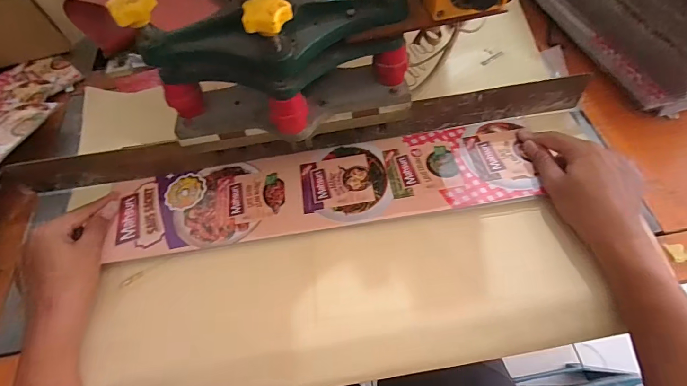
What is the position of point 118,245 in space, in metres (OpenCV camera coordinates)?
(-0.269, 0.063, 0.437)

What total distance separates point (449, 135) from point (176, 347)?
41.1 centimetres

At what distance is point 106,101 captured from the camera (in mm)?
557

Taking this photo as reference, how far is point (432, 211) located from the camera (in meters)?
0.425

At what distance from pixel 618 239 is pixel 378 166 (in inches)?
10.39

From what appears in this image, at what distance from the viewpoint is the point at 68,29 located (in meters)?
0.634

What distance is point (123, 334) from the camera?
39.1 centimetres

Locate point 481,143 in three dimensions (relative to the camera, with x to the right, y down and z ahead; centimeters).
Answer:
(18.0, -6.4, 47.8)

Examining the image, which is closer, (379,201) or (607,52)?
(379,201)

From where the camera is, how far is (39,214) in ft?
1.608

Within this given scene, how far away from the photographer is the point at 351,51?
1.183 feet

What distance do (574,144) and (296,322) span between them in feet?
1.169

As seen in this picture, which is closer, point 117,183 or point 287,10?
point 287,10

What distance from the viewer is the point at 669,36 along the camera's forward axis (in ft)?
1.403

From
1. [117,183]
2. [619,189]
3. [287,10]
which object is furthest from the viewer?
[117,183]

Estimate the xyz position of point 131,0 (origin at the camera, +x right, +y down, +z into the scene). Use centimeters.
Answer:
(-17.3, -15.7, 29.9)

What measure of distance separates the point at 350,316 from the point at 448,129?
276 mm

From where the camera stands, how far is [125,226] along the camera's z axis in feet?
1.489

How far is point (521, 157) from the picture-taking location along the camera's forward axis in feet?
1.497

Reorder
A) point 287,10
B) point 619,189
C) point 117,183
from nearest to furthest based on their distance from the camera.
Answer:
1. point 287,10
2. point 619,189
3. point 117,183

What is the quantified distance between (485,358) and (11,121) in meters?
0.678

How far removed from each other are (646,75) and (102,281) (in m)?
0.710

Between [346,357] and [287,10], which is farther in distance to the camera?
[346,357]
